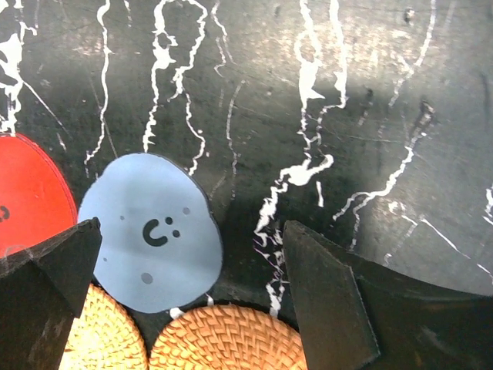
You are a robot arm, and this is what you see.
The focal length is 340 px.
Moving the blue-grey coaster at pixel (159, 261) over to the red coaster at pixel (22, 207) requires a horizontal shift in the frame to the left.
On the horizontal axis of the image, the gripper is positioned relative to the orange coaster at pixel (223, 337) on the left.
The blue-grey coaster at pixel (159, 261) is the target; the vertical direction the orange coaster at pixel (223, 337) needs to travel in the image is up.
